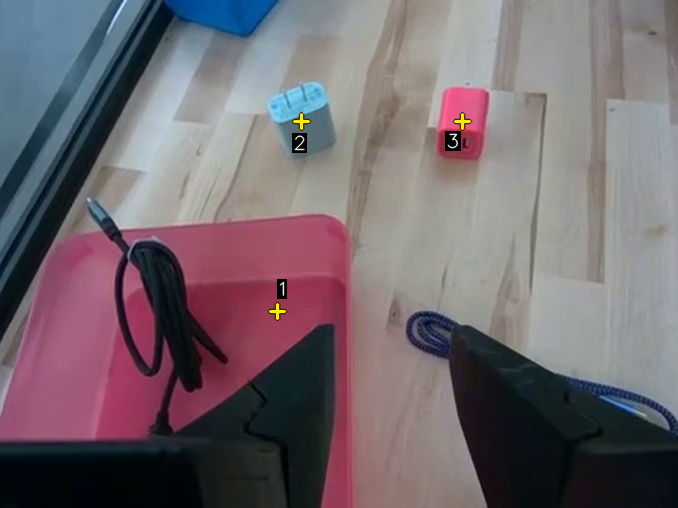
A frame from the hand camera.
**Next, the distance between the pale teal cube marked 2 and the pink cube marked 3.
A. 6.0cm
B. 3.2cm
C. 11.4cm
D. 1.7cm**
C

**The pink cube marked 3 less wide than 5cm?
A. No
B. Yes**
B

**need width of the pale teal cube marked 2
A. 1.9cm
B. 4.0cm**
B

